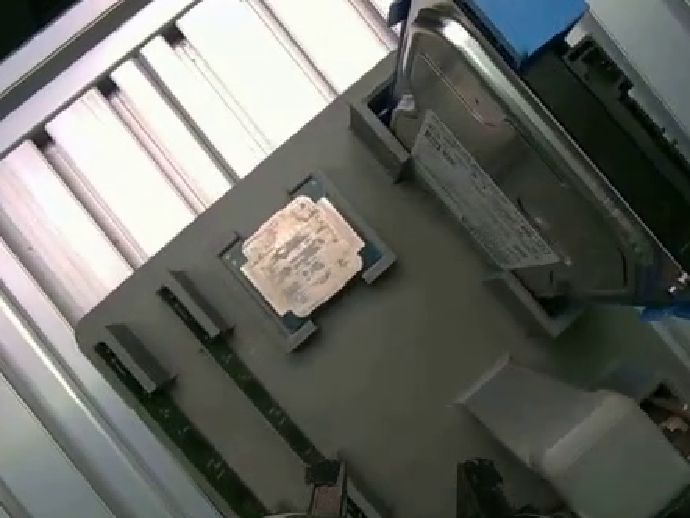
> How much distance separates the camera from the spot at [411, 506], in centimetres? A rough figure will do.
27 cm
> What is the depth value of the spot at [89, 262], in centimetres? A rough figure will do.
29 cm
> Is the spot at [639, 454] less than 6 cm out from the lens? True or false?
False
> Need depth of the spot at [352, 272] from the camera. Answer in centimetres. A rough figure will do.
27 cm
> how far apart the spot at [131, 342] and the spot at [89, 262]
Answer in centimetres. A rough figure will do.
5 cm
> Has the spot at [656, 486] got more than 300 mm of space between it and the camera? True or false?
False
